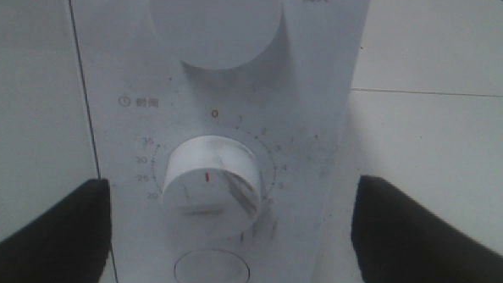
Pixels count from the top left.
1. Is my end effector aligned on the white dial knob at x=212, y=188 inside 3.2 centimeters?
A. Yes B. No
A.
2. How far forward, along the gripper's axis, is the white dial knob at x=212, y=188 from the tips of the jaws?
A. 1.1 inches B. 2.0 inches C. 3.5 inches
A.
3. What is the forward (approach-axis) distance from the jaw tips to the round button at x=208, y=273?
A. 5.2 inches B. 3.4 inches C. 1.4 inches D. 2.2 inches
D.
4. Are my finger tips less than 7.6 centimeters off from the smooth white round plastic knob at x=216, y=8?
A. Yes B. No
A.
